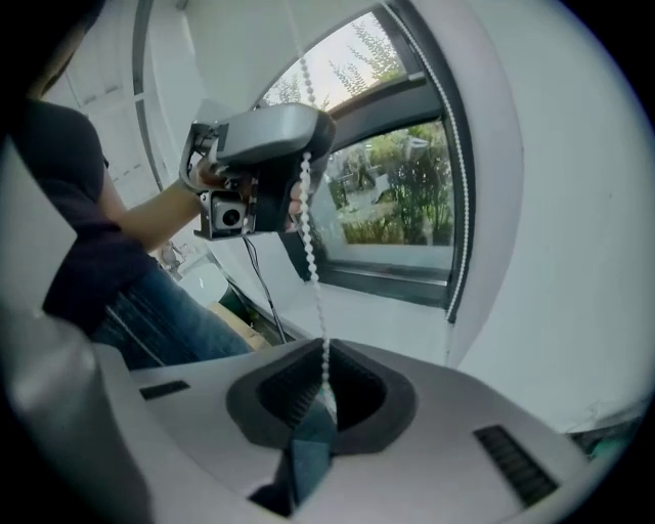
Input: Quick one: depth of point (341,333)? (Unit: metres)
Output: 0.570
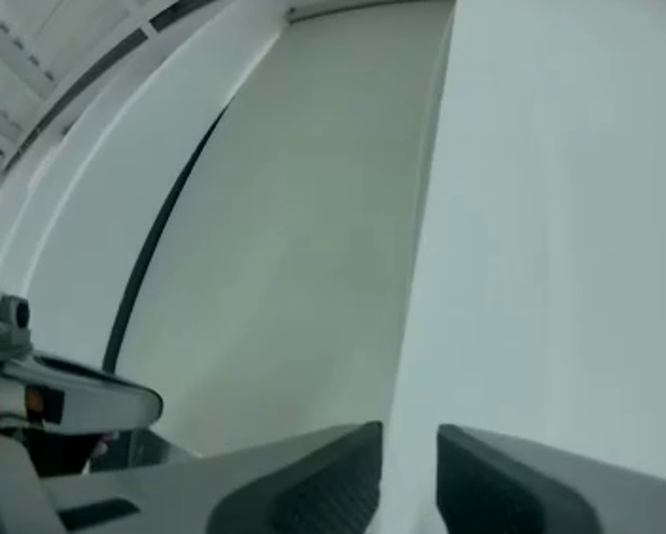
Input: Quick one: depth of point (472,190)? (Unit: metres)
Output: 0.192
